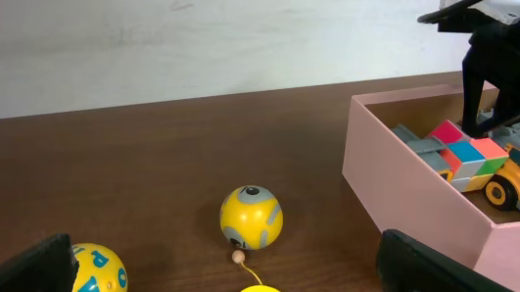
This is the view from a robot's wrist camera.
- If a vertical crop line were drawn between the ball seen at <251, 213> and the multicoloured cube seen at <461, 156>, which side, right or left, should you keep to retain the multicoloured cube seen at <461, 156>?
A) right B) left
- A) right
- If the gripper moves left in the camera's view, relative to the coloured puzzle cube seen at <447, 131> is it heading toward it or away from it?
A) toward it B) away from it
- B) away from it
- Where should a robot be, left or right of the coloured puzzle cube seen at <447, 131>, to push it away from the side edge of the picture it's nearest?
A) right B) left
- A) right
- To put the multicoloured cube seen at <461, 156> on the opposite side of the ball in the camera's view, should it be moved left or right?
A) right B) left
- B) left
